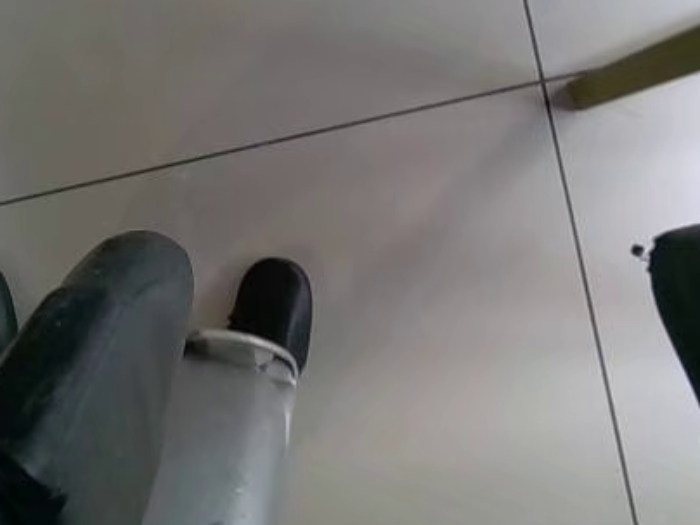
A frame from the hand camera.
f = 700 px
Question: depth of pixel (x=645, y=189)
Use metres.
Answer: ~0.642 metres

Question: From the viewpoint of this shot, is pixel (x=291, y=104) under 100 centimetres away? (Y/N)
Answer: Y

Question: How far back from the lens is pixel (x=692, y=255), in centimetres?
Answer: ~9.4 centimetres

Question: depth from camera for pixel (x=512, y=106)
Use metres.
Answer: ~0.636 metres

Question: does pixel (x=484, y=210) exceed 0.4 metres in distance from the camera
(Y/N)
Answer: Y

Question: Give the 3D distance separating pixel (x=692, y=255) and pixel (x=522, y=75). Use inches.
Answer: ~22.7 inches

